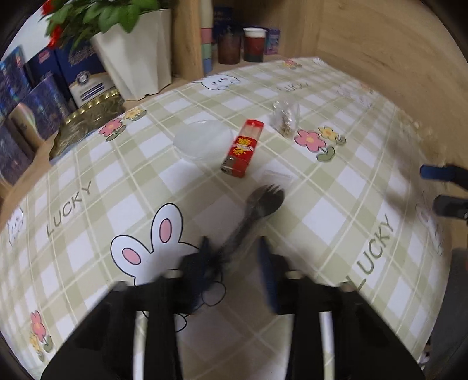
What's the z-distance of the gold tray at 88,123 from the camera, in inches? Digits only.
11.3
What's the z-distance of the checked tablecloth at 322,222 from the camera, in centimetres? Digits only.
14.1
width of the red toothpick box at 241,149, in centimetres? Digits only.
2.4
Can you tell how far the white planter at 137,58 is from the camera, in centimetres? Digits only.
22.9
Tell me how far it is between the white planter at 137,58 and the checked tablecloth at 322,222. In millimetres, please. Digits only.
386
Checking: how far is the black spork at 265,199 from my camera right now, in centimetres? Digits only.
15.3
